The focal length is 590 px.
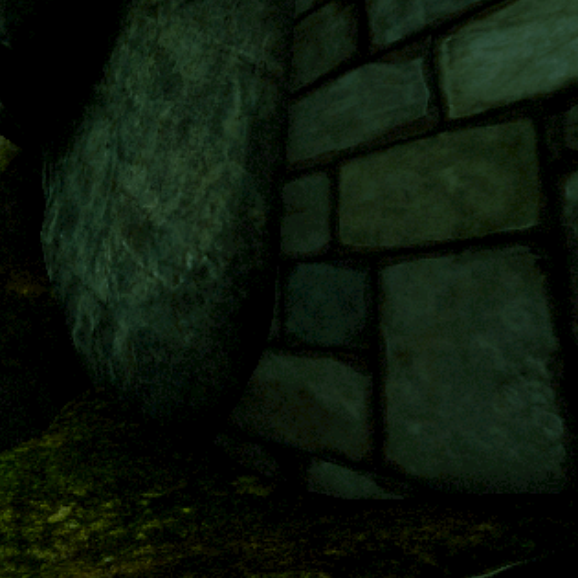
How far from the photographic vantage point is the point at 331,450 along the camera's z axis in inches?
107

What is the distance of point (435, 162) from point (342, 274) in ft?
2.19

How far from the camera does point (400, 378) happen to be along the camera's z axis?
2.43 metres

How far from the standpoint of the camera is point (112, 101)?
4.14 metres

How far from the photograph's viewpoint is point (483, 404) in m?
2.15

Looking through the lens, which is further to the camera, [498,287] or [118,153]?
[118,153]

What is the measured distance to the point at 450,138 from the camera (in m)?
2.24

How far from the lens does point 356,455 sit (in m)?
2.60

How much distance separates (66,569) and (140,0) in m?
3.52

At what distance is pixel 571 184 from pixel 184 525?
1.95 m

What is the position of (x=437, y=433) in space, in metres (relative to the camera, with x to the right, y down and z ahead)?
(0.51, 0.48, 2.29)

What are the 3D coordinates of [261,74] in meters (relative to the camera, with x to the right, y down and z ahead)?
(-0.15, -1.20, 3.14)

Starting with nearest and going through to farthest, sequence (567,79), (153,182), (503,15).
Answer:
(567,79) < (503,15) < (153,182)

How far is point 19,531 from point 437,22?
2630mm

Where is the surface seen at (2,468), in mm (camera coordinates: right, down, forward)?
(-1424, 867, 3000)

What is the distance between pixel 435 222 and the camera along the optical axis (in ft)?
7.54

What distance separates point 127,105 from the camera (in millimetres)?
3957

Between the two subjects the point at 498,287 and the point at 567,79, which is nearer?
the point at 567,79

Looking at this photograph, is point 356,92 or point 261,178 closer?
point 356,92

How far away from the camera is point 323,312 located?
2.79 m

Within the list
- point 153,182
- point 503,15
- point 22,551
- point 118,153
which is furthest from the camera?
point 118,153

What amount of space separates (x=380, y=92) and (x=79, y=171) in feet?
8.97

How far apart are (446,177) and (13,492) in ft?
7.67
